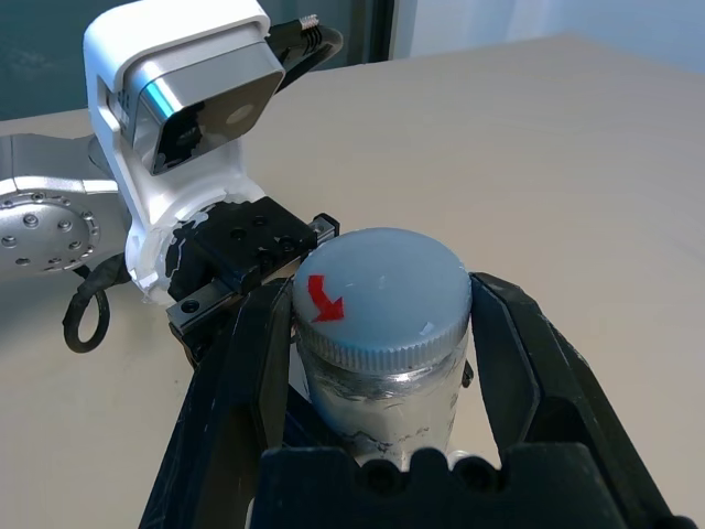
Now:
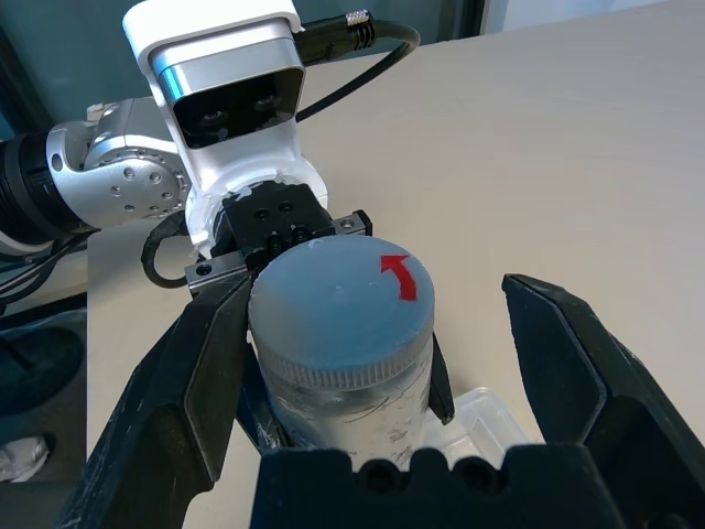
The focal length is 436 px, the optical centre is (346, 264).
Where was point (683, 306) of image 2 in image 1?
[617, 320]
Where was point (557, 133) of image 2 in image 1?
[478, 154]
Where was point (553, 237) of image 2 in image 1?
[489, 258]
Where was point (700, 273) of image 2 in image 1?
[625, 286]
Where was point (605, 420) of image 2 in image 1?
on the gripper
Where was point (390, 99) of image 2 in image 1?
[310, 121]
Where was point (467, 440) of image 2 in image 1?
hidden
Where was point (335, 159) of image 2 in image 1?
[257, 183]
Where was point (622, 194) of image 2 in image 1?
[546, 212]
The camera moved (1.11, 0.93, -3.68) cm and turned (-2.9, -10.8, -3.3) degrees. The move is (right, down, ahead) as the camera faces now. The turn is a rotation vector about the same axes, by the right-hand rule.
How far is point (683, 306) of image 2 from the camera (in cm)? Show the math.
Match in image 1: (617, 320)
Lens distortion: small
With the camera's turn undone = (617, 320) rotated by (2.9, 10.8, 3.3) degrees = (741, 325)
Disparity in x = 741 - 683 = 58 px
Pixels from centre = 741 - 346 = 395 px
Depth = (focal length × move right - pixels from centre × move ahead) / disparity = (436 × 1.11 - 395 × (-3.68)) / 58 = (483.96 - (-1453.6)) / 58 = 1937.56 / 58 = 33.4 cm
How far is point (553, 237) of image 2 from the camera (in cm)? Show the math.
Match in image 1: (489, 258)
Lens distortion: small
With the camera's turn undone = (489, 258) rotated by (2.9, 10.8, 3.3) degrees = (588, 246)
Disparity in x = 588 - 553 = 35 px
Pixels from centre = 588 - 346 = 242 px
Depth = (focal length × move right - pixels from centre × move ahead) / disparity = (436 × 1.11 - 242 × (-3.68)) / 35 = (483.96 - (-890.56)) / 35 = 1374.52 / 35 = 39.3 cm
